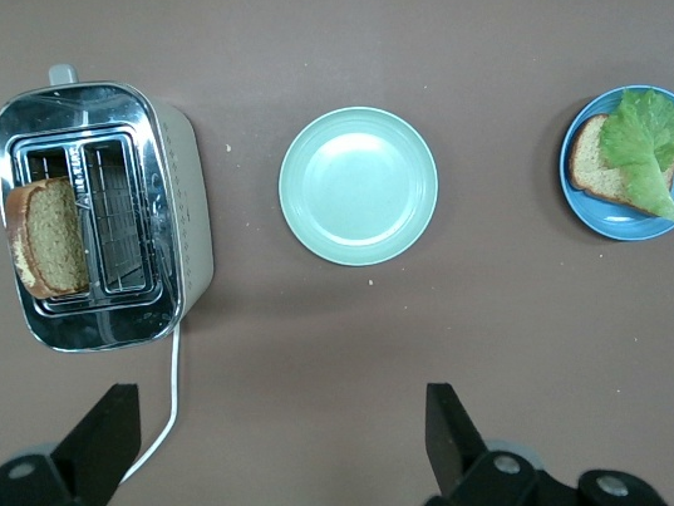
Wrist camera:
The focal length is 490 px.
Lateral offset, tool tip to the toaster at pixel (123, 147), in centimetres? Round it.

Left: 16 centimetres.

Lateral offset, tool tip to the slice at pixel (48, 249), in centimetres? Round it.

Left: 22 centimetres.

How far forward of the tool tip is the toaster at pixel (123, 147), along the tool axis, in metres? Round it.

0.28 metres.

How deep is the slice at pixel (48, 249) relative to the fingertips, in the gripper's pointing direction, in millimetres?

256 millimetres.

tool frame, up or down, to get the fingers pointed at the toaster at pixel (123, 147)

Up.

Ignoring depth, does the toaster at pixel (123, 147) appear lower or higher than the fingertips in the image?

Higher.

